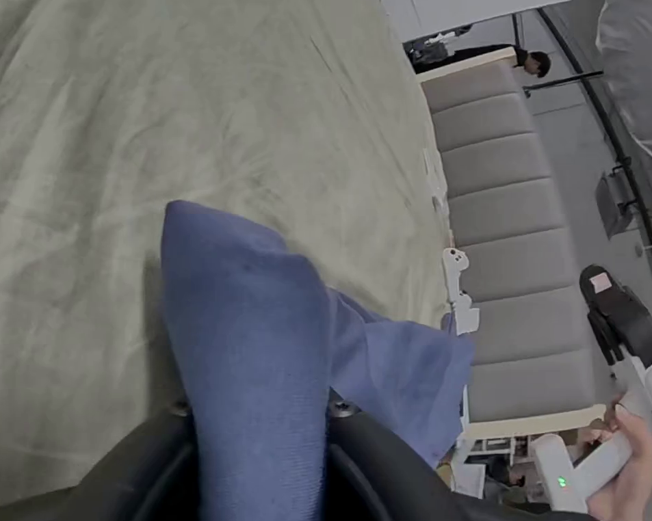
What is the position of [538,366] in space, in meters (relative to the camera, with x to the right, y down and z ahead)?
(0.560, 0.285, 0.923)

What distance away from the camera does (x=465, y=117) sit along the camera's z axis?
1.193 m

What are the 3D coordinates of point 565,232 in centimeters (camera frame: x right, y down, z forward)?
(68.2, -6.1, 98.4)

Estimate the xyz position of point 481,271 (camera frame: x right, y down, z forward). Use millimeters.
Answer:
(436, 38, 1051)

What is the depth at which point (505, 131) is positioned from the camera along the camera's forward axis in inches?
44.23

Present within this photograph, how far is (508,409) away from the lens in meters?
0.920

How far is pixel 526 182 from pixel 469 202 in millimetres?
185

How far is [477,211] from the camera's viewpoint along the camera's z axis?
3.601ft

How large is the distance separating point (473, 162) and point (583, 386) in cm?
72.4

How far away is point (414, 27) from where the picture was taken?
272.5cm

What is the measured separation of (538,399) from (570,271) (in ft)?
1.134

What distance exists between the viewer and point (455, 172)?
3.799 ft

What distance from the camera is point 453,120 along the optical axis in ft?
3.965

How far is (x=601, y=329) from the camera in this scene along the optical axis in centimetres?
36.3

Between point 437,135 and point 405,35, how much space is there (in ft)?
6.751

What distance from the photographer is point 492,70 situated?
3.936 ft
